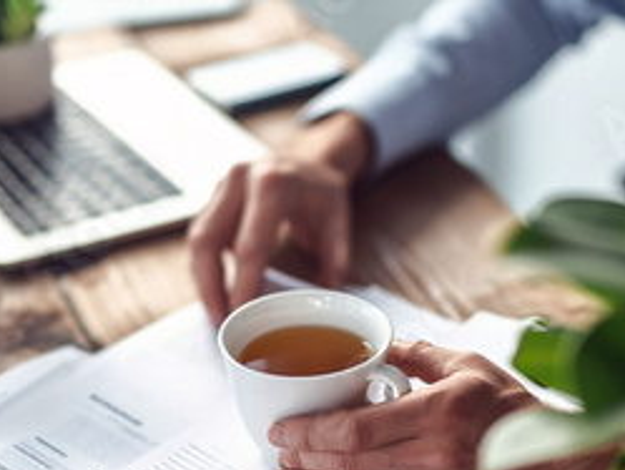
line length the laptop keyboard at pixel (51, 167) to the green leaf at pixel (591, 431): 641 mm
the white ceramic cup at pixel (317, 388) camera distance: 922 mm
the laptop keyboard at pixel (51, 167) depth value: 1222 mm
depth reading for the green leaf at pixel (591, 431): 674 mm
